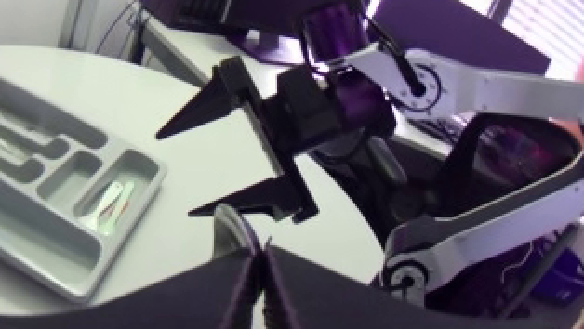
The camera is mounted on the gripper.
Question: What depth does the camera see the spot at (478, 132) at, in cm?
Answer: About 96.1 centimetres

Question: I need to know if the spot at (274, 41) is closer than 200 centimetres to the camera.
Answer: Yes

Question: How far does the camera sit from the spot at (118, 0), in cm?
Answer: About 137.8 centimetres

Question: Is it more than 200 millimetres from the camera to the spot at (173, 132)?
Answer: Yes

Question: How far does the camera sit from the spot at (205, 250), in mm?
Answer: About 533 millimetres

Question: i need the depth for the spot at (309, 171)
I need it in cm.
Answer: About 85.1 centimetres

